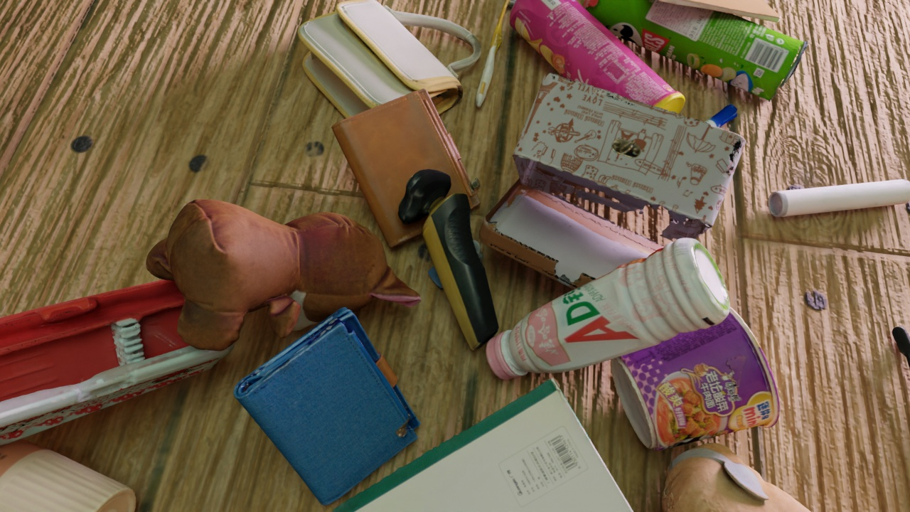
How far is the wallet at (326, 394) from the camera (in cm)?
51.0
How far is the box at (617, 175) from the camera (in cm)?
59.0
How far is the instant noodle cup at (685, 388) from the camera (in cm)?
53.5
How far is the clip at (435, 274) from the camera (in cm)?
62.6
